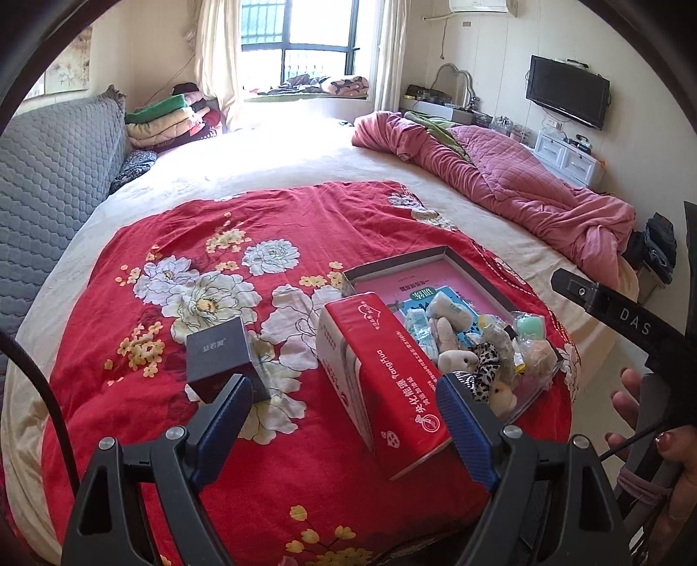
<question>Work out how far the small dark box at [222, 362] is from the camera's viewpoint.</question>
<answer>Approximately 24.5 centimeters.</answer>
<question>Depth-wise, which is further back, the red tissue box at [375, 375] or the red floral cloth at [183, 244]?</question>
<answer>the red floral cloth</answer>
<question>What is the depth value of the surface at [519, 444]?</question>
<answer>It's roughly 6.3 centimeters from the lens.</answer>
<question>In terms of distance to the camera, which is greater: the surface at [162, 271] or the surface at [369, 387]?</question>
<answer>The surface at [162, 271] is further away.</answer>
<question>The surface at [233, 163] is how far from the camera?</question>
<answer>About 87.8 centimeters from the camera.</answer>
